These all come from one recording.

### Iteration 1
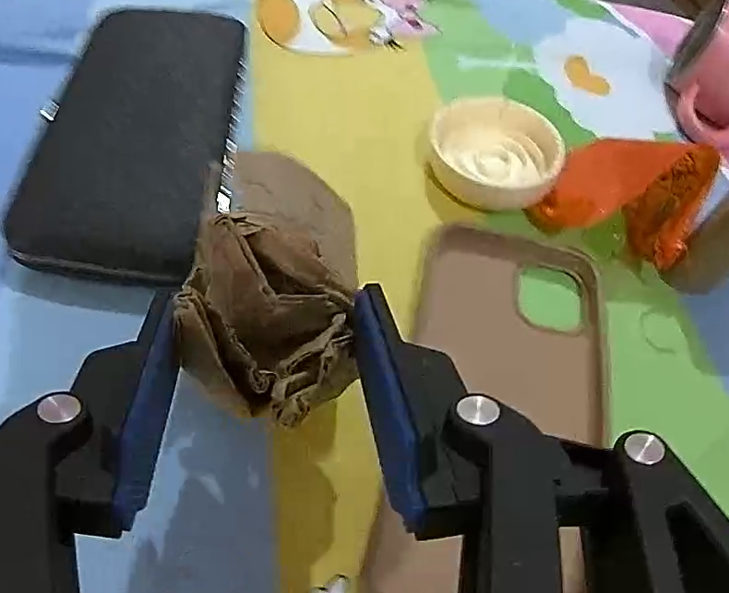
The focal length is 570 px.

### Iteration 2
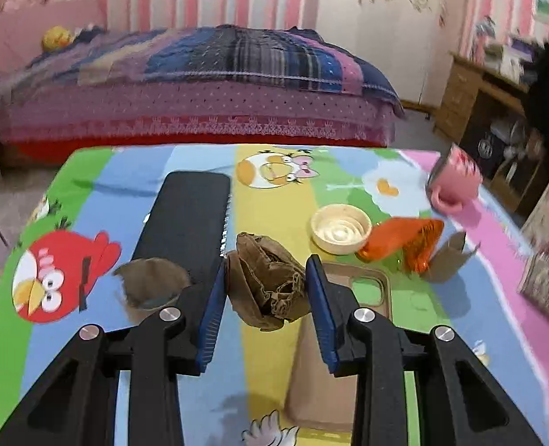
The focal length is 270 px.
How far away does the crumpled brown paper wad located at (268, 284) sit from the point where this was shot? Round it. Roughly 0.12m
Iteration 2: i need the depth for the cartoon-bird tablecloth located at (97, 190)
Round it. Roughly 0.29m
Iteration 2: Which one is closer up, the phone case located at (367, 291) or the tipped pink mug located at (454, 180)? The phone case
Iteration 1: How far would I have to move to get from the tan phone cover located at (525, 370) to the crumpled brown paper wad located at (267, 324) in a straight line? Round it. Roughly 0.12m
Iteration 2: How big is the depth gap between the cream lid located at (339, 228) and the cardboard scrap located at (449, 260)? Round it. Roughly 0.05m
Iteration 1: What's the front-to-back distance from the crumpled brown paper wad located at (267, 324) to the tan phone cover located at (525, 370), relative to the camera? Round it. Roughly 0.09m
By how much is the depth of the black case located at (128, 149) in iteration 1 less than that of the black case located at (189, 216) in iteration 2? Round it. 0.06m
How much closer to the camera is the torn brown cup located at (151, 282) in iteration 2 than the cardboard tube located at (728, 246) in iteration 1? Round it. 0.04m
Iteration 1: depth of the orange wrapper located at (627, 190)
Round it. Roughly 0.22m
